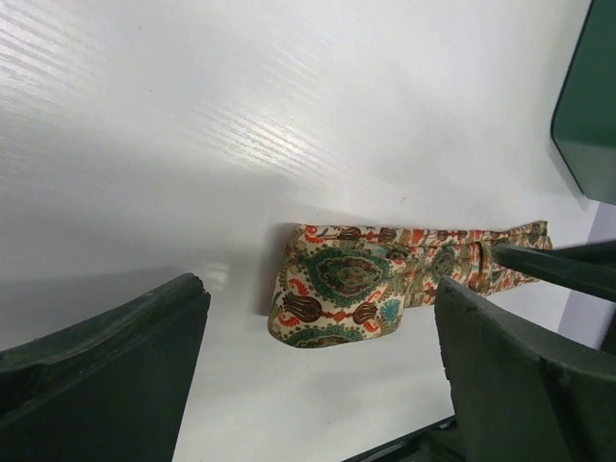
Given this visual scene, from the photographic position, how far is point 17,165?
0.12m

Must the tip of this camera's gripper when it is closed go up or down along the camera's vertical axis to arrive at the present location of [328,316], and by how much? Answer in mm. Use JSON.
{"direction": "down", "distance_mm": 20}

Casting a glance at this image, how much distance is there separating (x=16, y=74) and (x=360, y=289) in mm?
144

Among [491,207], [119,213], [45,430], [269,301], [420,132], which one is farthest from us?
[491,207]

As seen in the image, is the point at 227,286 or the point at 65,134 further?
the point at 227,286

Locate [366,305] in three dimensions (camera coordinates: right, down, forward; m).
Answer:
(0.028, 0.035, 0.197)

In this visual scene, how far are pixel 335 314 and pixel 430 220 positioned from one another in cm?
14.8

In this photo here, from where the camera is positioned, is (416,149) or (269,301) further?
(416,149)

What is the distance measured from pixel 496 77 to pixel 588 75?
0.18m

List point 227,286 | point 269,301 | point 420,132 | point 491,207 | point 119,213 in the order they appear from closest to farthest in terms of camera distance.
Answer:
point 119,213 < point 227,286 < point 269,301 < point 420,132 < point 491,207

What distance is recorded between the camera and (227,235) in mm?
182

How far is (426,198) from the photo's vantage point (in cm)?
29.2

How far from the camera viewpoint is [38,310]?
13.8 cm

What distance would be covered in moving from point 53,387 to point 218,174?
11.1cm

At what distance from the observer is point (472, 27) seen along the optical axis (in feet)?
0.91

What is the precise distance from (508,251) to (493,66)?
206mm

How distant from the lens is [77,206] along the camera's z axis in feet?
0.46

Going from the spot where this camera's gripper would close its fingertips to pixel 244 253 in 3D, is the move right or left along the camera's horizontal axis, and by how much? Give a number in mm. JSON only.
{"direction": "left", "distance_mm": 32}

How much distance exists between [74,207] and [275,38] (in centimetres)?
10.2

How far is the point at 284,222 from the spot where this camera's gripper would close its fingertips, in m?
0.06

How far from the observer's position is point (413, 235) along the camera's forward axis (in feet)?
0.93

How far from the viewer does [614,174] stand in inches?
18.46

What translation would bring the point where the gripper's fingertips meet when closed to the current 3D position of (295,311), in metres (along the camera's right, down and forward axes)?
(-0.009, 0.017, 0.036)

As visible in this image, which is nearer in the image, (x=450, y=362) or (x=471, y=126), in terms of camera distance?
(x=450, y=362)

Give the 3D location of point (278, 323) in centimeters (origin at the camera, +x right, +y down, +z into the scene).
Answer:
(-1.3, 4.2, 18.8)

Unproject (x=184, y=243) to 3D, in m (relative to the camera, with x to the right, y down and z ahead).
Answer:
(-0.049, 0.005, 0.169)

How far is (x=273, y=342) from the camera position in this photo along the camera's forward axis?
21.9 centimetres
